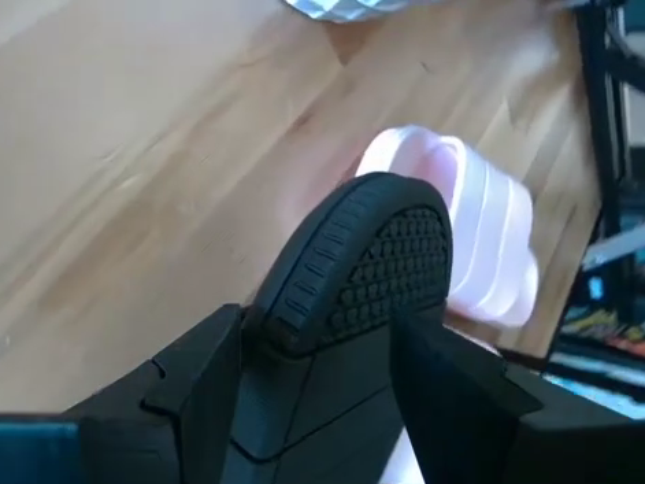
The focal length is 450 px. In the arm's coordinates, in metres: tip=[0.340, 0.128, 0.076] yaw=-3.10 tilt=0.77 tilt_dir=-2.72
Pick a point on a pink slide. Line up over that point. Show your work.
Pink slide: at (495, 273)
Spot straight below the gripper: (321, 327)
Error right in the picture ≈ 0.198 m
Error up in the picture ≈ -0.010 m (as if seen from straight overhead; perspective puts the point's pixel above the landing spot)
Picture right, in the arm's axes = (cos(yaw), sin(yaw)) = (cos(-3.10), sin(-3.10)) = (-0.999, -0.042)
Picture up, in the arm's axes = (-sin(yaw), cos(yaw)) = (0.042, -0.999)
Move = error right × picture right + error up × picture up = 0.198 × (-0.999, -0.042) + (-0.010) × (0.042, -0.999) = (-0.198, 0.002) m
Goal = tip + move = (0.340, 0.128) + (-0.198, 0.002) = (0.142, 0.130) m
Length of the move = √((-0.198)² + 0.002²) = 0.198 m
Lined up before moving (within 0.02 m)? 0.198 ≥ 0.02, so no
